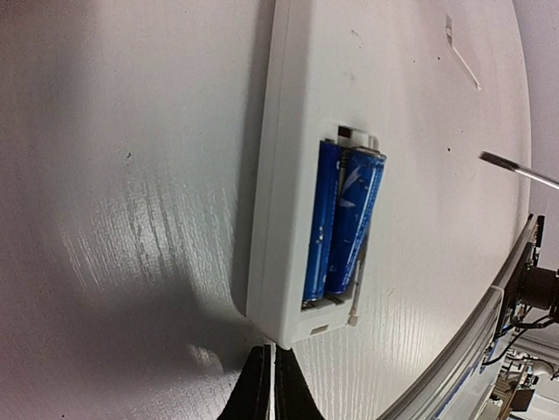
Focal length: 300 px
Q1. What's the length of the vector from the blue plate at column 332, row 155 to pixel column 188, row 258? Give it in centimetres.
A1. not in the image

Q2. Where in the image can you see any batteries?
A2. column 344, row 223

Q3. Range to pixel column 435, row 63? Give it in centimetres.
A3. approx. 14.1 cm

